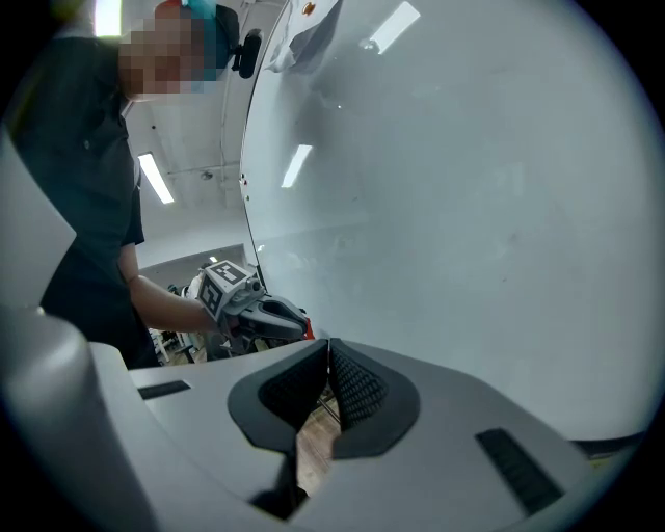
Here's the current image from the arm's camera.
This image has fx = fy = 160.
(1) From where this photo was taken, how far away is the spot at <470, 209> in centimetres? Number only.
Solution: 7.8
(2) Depth estimate for the spot at <452, 262>, please. [centimetres] Number only.
Solution: 9.7
(3) Estimate how far from the lens the spot at <468, 281> is. [centimetres] Number only.
Solution: 8.9
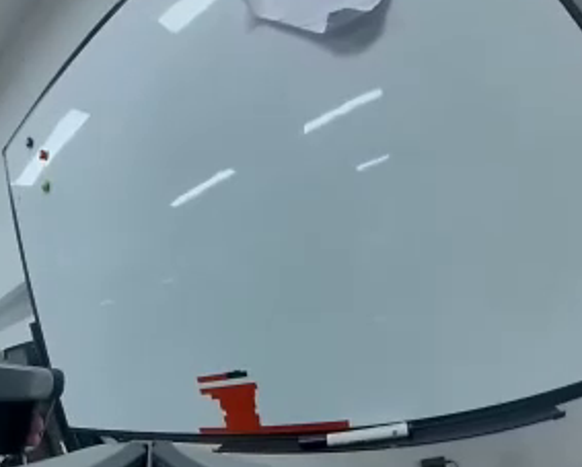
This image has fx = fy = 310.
(4) From where this photo was taken, how far away is the spot at <344, 93> in centimetres? Number only.
Solution: 43.2
(5) Depth estimate for the spot at <375, 348>, please. [centimetres] Number only.
Solution: 40.4
(6) Estimate how far from the lens the spot at <99, 334> is. [centimetres] Number only.
Solution: 54.2
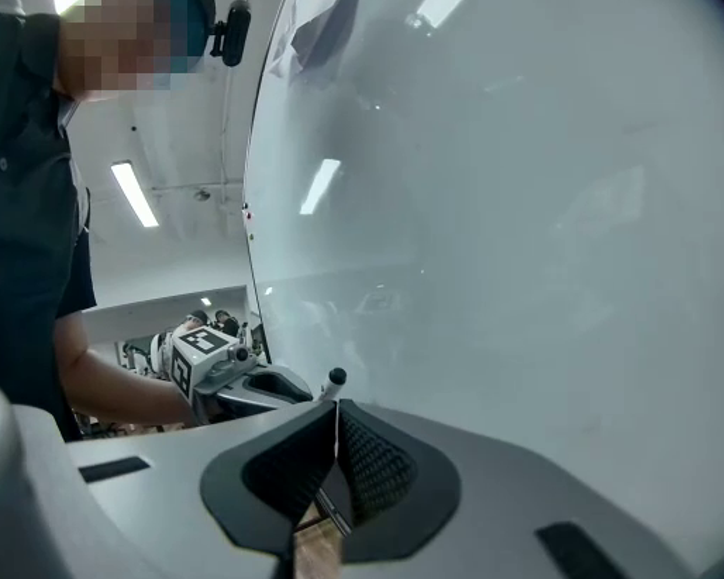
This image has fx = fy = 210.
(7) From where this photo was taken, how far away is the spot at <227, 183> in centimetres? Number only.
Solution: 229.9
(8) Depth estimate for the spot at <519, 421>, please. [centimetres] Number only.
Solution: 8.7
(9) Estimate how far from the lens the spot at <497, 166> is. [centimetres] Number only.
Solution: 8.3
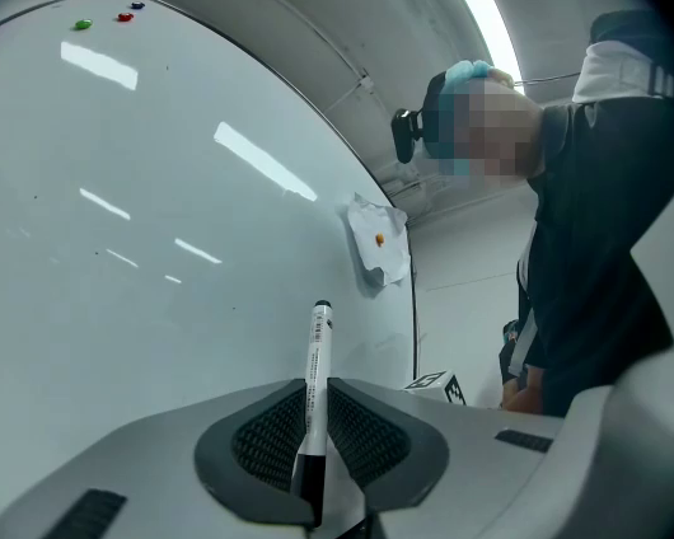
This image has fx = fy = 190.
(10) From where this photo was taken, how far away is the spot at <178, 376> in centimetres? Number only.
Solution: 11.0
(11) Depth estimate for the spot at <319, 370>, please. [centimetres] Number only.
Solution: 10.8
(12) Estimate how far from the lens the spot at <345, 404> is. [centimetres] Number only.
Solution: 8.7
